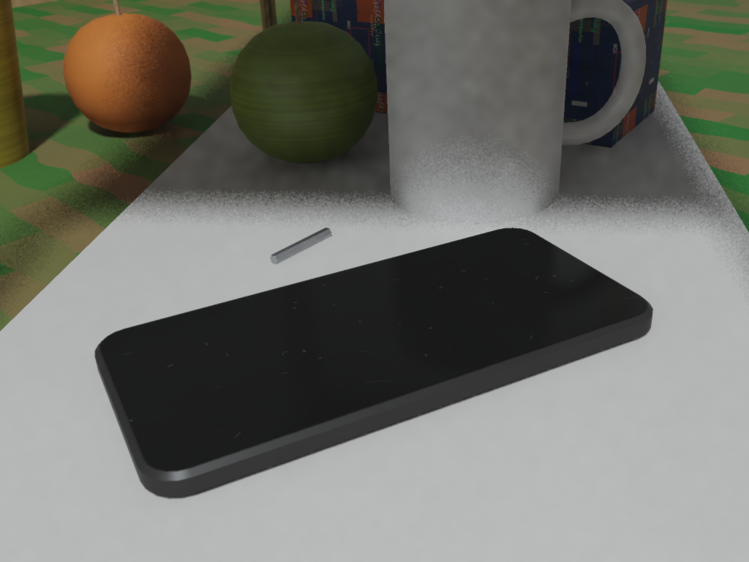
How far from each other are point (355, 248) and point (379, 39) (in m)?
0.18

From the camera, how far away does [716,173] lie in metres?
0.39

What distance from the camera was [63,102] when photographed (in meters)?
0.56

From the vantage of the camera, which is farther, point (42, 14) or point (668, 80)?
point (42, 14)

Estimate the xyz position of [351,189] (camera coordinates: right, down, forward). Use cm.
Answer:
(-1.0, -4.1, 37.5)

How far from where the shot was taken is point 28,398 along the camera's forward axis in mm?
241

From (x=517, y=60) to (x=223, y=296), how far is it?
138mm

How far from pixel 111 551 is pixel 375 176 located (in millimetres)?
236

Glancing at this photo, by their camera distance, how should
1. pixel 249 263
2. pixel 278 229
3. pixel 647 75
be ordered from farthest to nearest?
1. pixel 647 75
2. pixel 278 229
3. pixel 249 263

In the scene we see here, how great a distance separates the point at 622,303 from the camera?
0.26m

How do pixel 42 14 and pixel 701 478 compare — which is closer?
pixel 701 478

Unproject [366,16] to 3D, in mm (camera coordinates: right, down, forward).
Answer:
(-4, -145, 455)

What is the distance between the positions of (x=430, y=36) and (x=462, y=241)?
0.08m

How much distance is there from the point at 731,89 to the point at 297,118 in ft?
0.97

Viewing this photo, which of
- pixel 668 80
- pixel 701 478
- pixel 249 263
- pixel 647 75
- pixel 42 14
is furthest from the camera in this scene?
pixel 42 14

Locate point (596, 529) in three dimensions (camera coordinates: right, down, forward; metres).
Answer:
(0.050, 0.056, 0.187)

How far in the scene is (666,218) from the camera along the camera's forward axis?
333mm

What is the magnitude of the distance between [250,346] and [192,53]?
1.594 feet

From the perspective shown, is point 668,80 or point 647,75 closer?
point 647,75

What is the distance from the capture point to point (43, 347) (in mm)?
266

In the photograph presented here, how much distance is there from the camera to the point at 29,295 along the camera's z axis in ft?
1.03

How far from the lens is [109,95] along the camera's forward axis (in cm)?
45.2

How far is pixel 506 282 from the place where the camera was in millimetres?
273
